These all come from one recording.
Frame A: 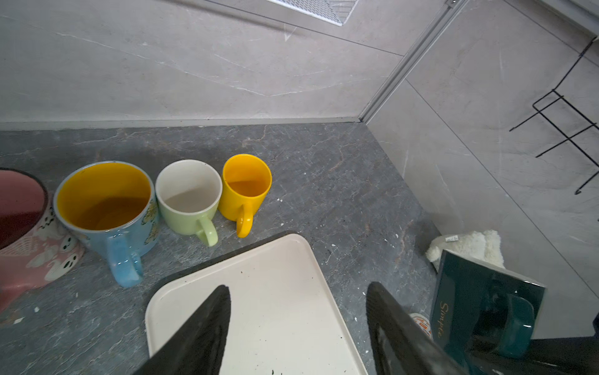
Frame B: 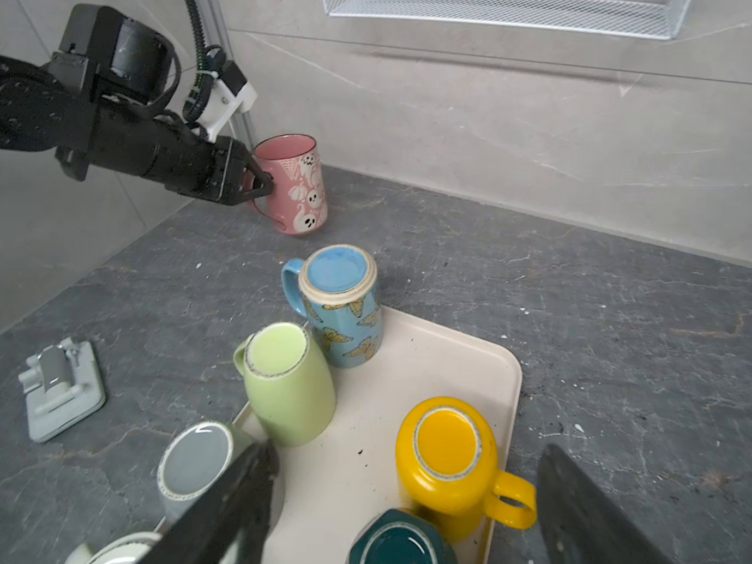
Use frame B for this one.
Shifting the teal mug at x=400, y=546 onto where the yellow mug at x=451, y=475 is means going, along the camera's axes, 3.6 cm to the right, 1.7 cm up and 4.0 cm forward.
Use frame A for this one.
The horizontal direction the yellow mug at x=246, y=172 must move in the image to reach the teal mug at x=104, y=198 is left.
